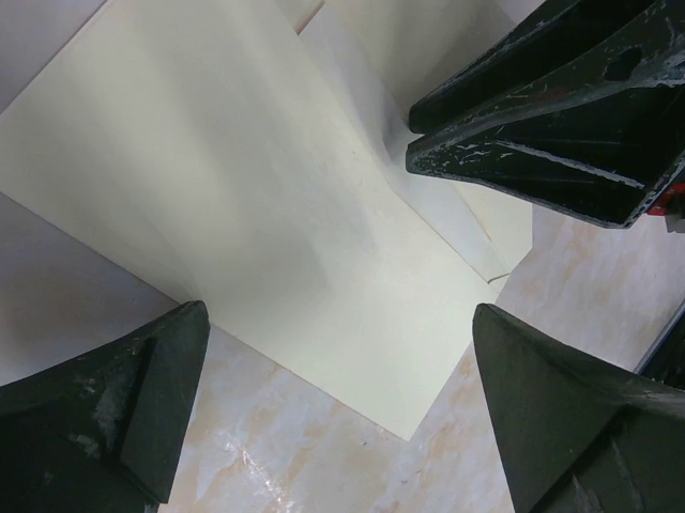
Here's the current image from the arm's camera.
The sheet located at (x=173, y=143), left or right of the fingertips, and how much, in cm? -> 4.8 centimetres left
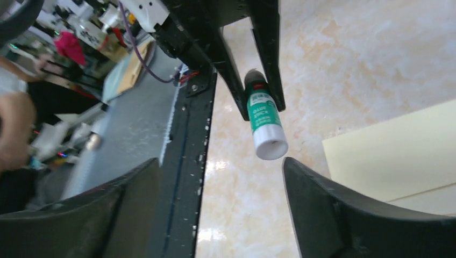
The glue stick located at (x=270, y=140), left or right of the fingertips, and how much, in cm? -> 2.7 centimetres right
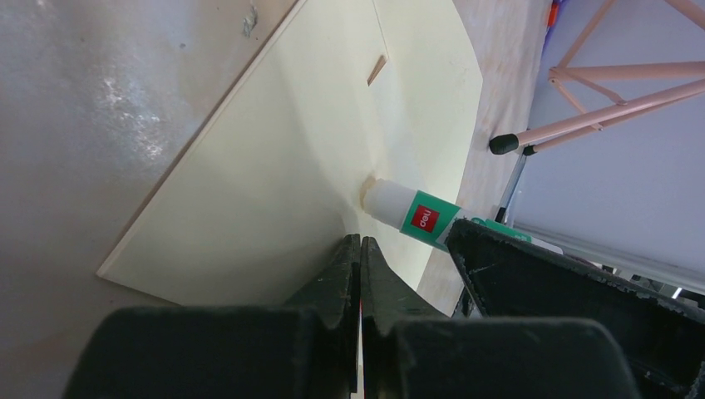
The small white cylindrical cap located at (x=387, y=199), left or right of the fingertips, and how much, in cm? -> 1.2 centimetres right
